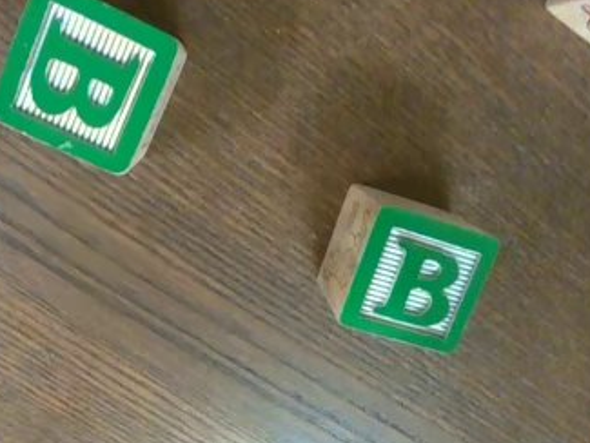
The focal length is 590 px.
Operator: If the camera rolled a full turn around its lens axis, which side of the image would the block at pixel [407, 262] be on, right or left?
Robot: right
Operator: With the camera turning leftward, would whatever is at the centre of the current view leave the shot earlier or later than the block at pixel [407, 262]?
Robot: later
